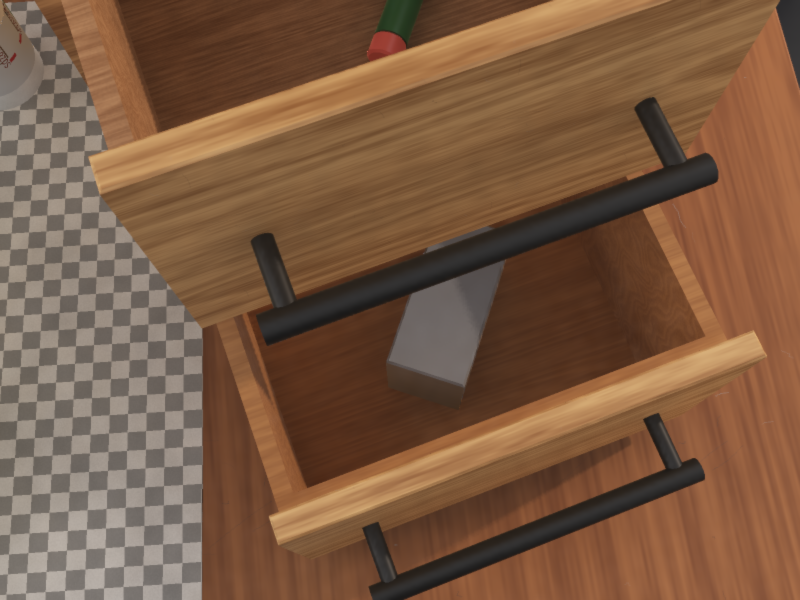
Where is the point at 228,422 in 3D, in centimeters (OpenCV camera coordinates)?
(-9.5, 6.8, 52.3)

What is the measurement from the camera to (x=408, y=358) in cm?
45.6

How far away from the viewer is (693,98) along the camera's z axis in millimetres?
338

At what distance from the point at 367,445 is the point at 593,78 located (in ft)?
0.872

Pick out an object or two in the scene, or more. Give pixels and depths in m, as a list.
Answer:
- block (443, 333): 0.459 m

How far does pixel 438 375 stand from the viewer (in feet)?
1.487

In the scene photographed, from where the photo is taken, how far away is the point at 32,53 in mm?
573

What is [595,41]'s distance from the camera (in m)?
0.271

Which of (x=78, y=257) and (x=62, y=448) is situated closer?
(x=62, y=448)

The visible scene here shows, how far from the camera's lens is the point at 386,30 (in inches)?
15.50

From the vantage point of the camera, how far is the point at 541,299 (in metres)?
0.525

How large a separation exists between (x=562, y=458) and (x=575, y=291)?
3.89 inches

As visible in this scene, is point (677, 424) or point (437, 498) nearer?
point (437, 498)

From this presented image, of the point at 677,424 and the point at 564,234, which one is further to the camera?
the point at 677,424

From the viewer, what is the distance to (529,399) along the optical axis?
508 mm

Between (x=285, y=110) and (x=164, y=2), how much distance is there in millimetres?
193

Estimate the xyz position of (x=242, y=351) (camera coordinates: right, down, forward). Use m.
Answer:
(-0.069, 0.022, 0.411)

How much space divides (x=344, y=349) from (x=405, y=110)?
26.4 cm
